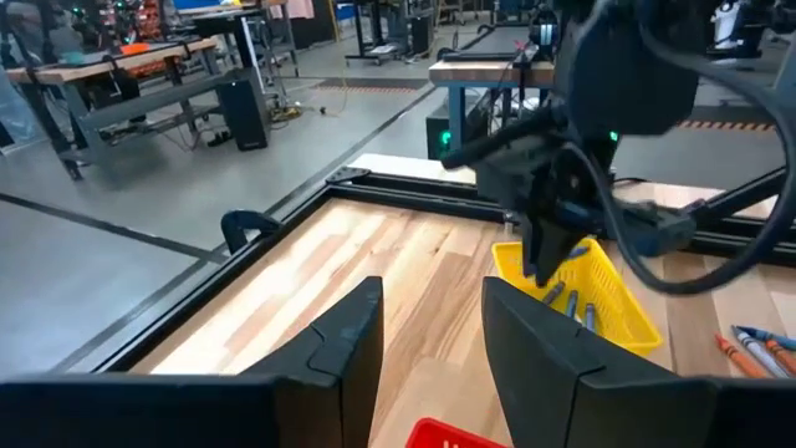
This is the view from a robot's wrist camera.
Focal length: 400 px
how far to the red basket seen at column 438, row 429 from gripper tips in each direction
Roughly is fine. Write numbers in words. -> sixteen millimetres to the right, one hundred seventy-one millimetres down, one hundred seventeen millimetres forward
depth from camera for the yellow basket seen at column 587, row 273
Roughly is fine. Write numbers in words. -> four hundred forty-one millimetres
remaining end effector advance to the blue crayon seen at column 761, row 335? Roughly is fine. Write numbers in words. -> two hundred twenty-five millimetres
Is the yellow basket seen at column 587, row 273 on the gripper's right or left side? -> right
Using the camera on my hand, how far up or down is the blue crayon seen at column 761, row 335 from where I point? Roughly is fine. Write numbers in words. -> one hundred seventy millimetres down
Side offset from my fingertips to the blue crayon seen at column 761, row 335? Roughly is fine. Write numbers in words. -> three hundred thirty-one millimetres to the right
